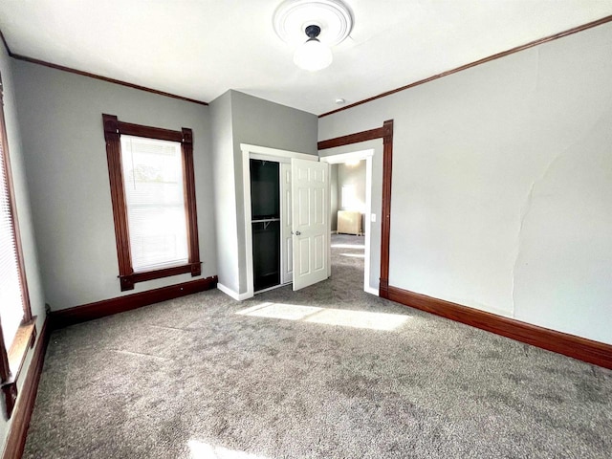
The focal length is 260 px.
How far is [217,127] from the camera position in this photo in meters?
3.48

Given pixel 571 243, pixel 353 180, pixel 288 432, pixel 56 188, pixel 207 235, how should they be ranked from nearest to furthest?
pixel 288 432
pixel 571 243
pixel 56 188
pixel 207 235
pixel 353 180

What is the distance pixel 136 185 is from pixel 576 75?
4404mm

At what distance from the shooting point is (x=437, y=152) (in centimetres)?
289

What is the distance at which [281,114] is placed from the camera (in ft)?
12.0

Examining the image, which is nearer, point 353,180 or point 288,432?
point 288,432

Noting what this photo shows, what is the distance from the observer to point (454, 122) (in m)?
2.74

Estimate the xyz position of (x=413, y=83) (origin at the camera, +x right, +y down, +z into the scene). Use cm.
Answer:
(123, -167, 297)

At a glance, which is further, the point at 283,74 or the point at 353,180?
the point at 353,180

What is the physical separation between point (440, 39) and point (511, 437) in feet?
9.35

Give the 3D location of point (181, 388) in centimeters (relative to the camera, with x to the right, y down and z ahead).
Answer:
(-91, 115, 188)

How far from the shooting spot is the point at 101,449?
1426 mm

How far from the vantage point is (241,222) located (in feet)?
11.1

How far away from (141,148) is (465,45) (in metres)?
3.55

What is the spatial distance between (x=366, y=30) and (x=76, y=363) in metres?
3.57

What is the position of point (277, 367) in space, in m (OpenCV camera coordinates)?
(-0.23, 1.12, 2.10)

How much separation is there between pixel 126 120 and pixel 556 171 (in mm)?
4356

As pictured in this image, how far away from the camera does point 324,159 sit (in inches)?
161

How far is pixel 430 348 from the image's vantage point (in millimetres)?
2352

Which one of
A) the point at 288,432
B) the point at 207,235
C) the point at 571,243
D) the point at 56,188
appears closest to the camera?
the point at 288,432

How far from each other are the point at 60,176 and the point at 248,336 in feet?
8.31

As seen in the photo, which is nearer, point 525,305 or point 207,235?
point 525,305

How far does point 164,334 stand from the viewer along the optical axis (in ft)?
8.62
